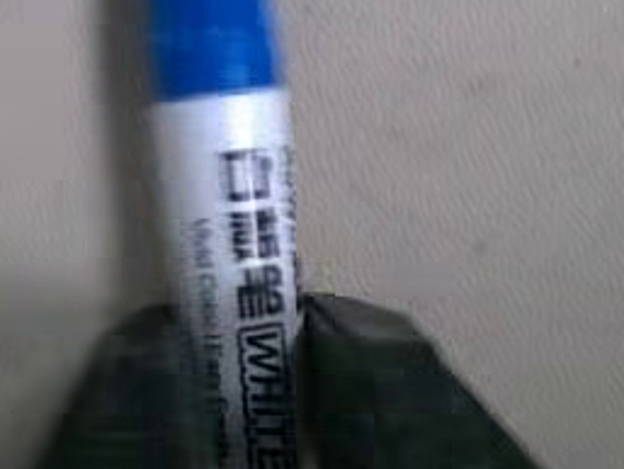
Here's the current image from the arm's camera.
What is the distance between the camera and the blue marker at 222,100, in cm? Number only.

9.0

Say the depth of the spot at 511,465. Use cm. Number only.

7.4

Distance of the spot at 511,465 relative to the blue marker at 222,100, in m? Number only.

0.041

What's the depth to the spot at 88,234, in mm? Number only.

104

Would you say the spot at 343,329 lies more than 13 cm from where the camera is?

no

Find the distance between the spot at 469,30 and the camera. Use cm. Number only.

11.0

